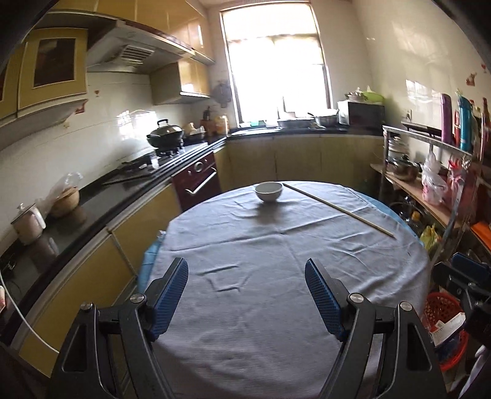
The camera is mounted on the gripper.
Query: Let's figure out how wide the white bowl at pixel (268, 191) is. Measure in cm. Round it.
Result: 11 centimeters
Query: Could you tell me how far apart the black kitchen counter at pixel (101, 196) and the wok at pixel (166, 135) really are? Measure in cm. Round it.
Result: 68 centimeters
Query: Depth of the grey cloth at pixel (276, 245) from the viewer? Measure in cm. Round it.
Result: 51 centimeters
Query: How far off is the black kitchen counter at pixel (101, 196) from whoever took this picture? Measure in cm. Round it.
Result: 66 centimeters
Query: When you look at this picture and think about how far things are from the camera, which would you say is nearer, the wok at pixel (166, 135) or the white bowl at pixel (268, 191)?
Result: The white bowl
